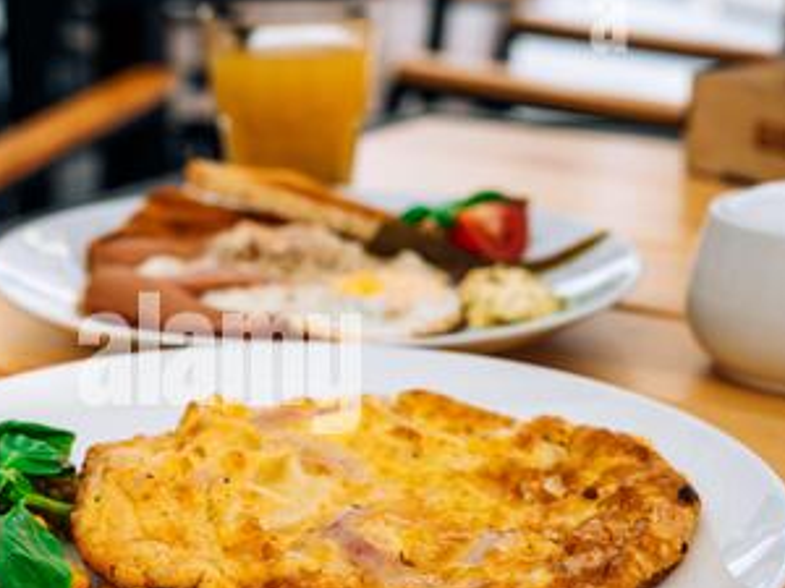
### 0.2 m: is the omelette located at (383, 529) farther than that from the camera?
yes

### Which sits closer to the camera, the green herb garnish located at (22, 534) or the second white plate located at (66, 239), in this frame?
The green herb garnish is closer.

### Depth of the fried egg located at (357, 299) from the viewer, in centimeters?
The depth is 84.2 cm.

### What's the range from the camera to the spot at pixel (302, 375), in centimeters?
Somewhere near 74.0 cm.

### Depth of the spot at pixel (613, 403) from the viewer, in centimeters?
71.0 cm.

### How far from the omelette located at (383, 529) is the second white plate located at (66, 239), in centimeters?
Roughly 37.8 cm in a straight line.

